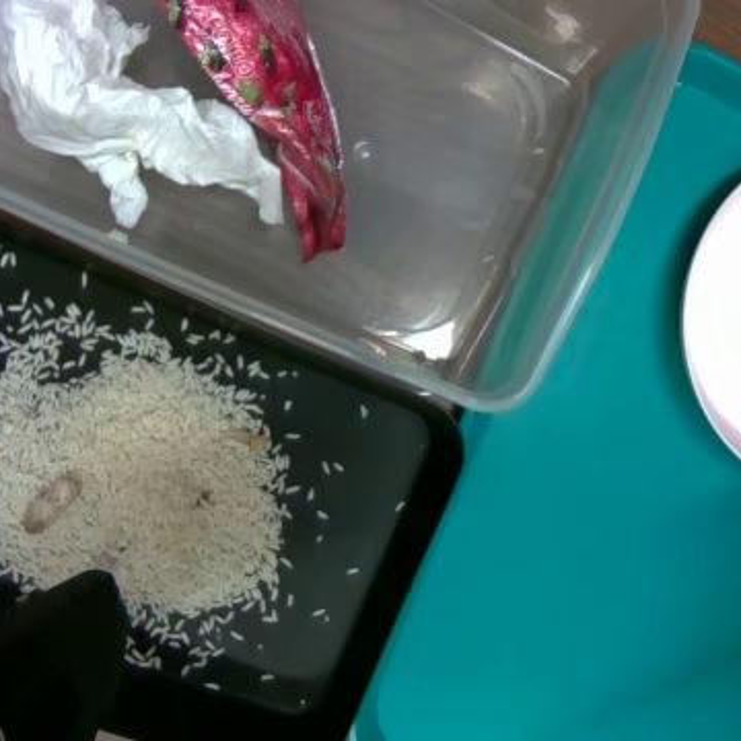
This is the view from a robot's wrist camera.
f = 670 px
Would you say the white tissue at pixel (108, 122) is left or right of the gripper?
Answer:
Left
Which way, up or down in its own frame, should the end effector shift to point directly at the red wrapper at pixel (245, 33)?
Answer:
Up
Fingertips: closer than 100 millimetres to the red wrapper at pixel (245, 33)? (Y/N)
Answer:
N
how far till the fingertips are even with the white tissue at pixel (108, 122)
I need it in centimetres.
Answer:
21.7 centimetres
